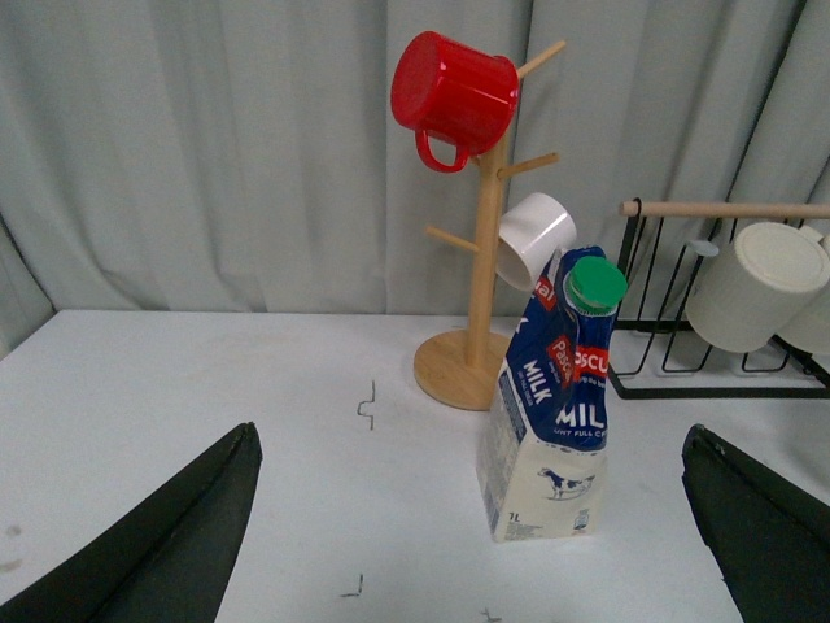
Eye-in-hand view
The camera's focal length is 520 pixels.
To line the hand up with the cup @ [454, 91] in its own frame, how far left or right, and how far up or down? 1.8cm to the right / 2.8cm up
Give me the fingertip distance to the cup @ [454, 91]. About 30.3cm
